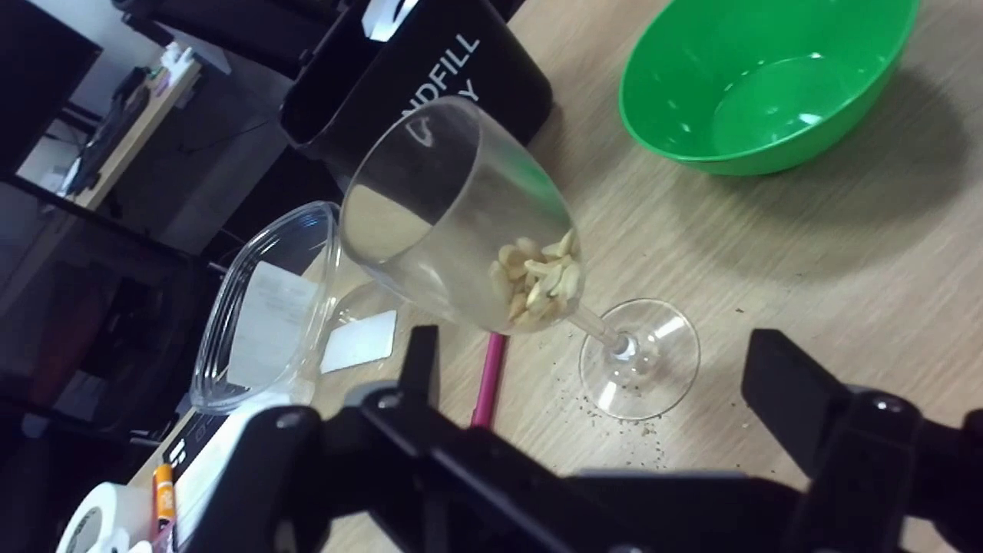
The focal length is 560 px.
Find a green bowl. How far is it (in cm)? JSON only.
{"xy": [756, 77], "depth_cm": 37.9}
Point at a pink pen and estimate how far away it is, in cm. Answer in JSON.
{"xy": [482, 413], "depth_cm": 41.1}
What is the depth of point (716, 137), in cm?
38.0
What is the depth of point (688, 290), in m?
0.358
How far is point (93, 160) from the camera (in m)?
2.188
